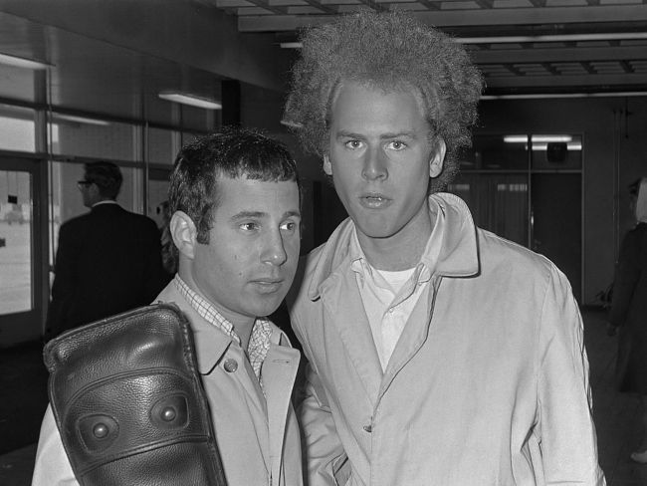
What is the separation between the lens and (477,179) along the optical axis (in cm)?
1725

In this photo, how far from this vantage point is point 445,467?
6.06ft

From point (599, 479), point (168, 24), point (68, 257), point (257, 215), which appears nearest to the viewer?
point (257, 215)

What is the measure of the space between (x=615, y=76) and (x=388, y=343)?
1179 centimetres

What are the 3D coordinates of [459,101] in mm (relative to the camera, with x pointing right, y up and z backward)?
(300, 313, -2115)

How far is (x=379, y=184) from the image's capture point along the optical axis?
5.99 ft

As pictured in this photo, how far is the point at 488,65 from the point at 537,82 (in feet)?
5.38

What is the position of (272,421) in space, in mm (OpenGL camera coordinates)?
(-83, -291, -1560)

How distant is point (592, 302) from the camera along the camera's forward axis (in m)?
16.2

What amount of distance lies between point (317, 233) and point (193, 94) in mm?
5112

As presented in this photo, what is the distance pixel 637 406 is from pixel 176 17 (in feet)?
16.9

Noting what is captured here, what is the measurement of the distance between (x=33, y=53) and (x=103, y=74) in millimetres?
1248

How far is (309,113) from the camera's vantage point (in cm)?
223

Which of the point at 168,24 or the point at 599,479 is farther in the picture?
the point at 168,24

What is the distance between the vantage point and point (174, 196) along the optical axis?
159 cm

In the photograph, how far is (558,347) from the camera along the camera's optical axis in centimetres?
181

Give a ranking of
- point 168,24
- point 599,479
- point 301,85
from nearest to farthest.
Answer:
point 599,479
point 301,85
point 168,24

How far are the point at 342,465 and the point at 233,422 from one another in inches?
28.6

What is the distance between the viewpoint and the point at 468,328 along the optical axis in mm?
1897

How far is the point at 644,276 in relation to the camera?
247 inches

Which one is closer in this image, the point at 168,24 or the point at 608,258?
the point at 168,24

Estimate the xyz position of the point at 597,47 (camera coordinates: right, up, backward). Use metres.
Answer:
(3.11, 2.21, -10.86)

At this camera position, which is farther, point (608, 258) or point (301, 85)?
point (608, 258)
